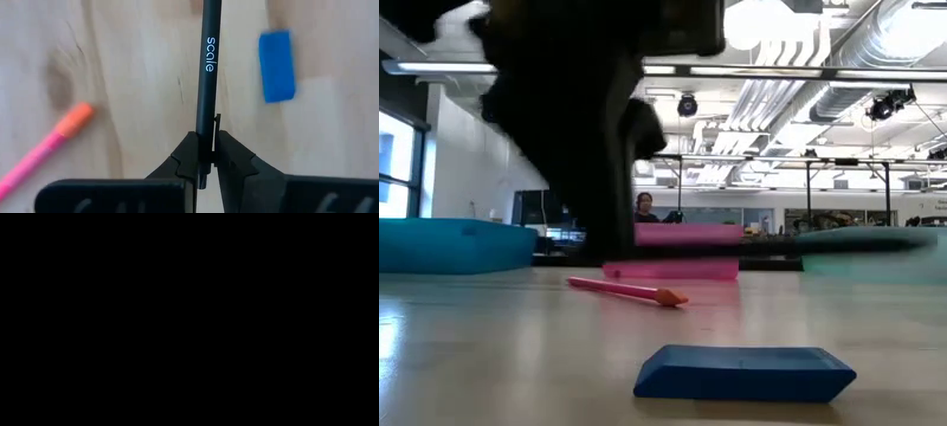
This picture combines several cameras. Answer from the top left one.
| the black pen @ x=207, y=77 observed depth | 9 cm |
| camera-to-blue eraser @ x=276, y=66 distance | 14 cm |
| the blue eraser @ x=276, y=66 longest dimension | 5 cm |
